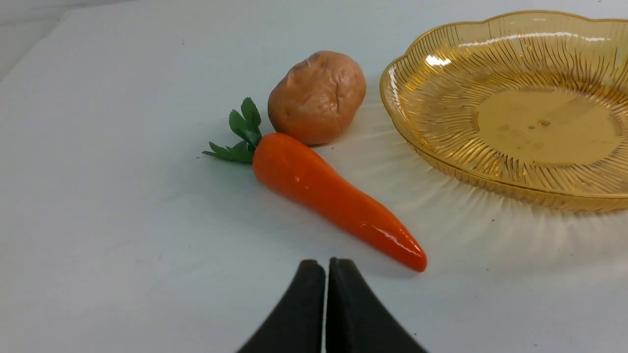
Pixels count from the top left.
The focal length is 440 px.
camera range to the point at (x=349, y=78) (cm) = 33
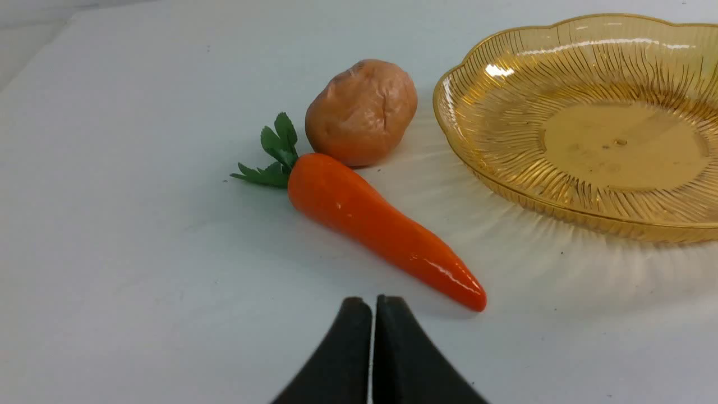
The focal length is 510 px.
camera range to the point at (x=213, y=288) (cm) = 29
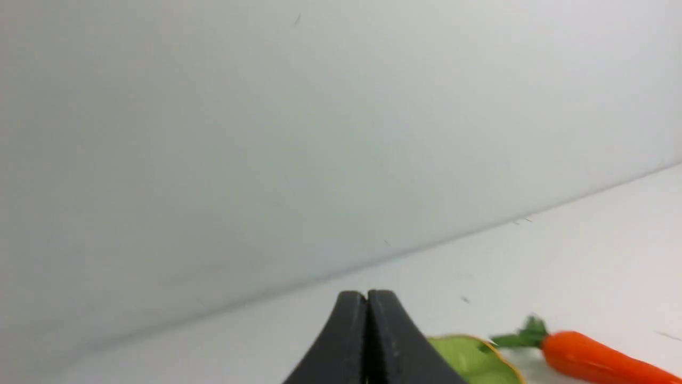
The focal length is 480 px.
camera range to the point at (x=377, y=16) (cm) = 68
